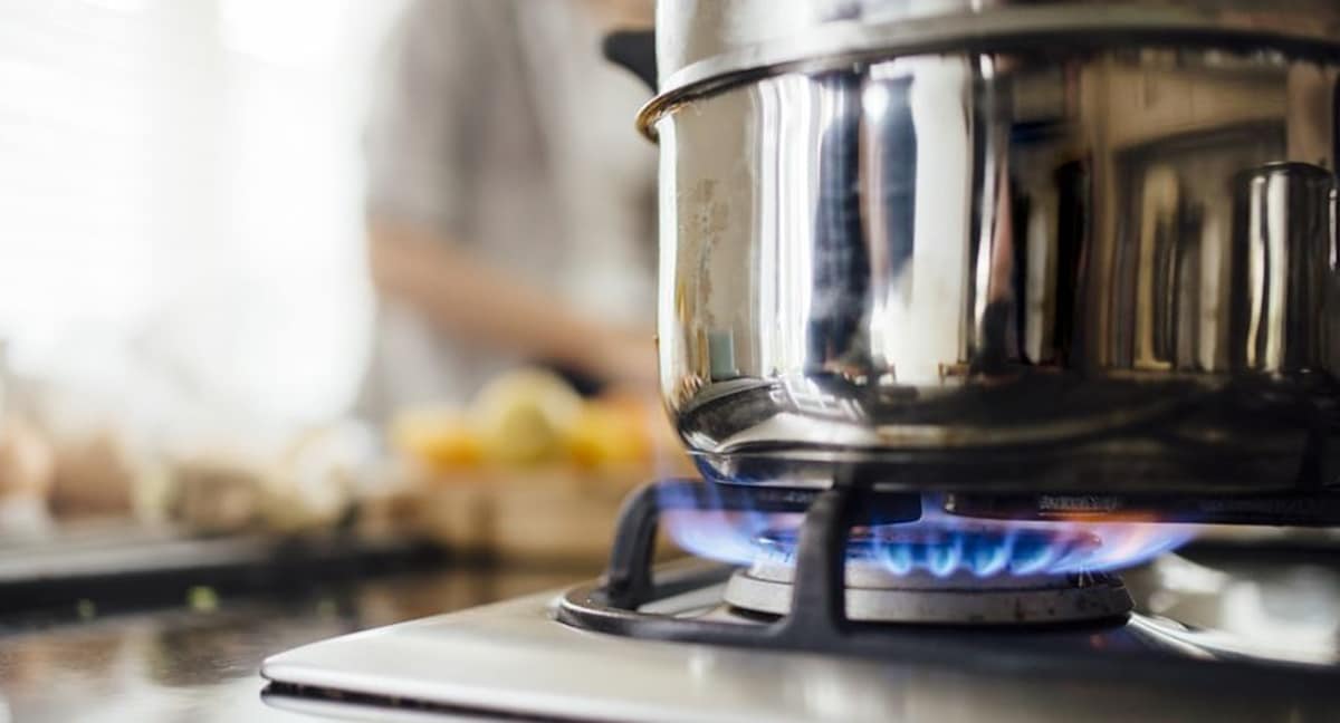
**Question:** How long is the blue gas flame located at [936, 541], as best you can tell? Tell me briefly.
**Answer:** I'd put the blue gas flame located at [936, 541] at 5.1 inches.

**Question:** Please tell me the depth of the blue gas flame located at [936, 541] as seen from the camera. Tell me briefly.
**Answer:** I'd estimate 18.7 inches.

